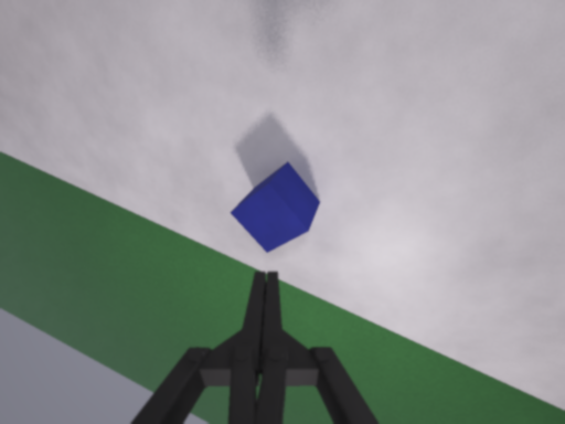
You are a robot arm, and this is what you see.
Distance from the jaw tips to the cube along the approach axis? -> 2.5 inches
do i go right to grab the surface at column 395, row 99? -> yes
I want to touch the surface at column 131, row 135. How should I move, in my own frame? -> left by 5.4 inches, then up by 1.2 inches, then forward by 6.2 inches
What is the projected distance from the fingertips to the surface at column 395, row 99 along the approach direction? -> 3.3 inches
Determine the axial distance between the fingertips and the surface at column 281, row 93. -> 4.3 inches
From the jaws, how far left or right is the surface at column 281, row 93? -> right by 0.3 inches
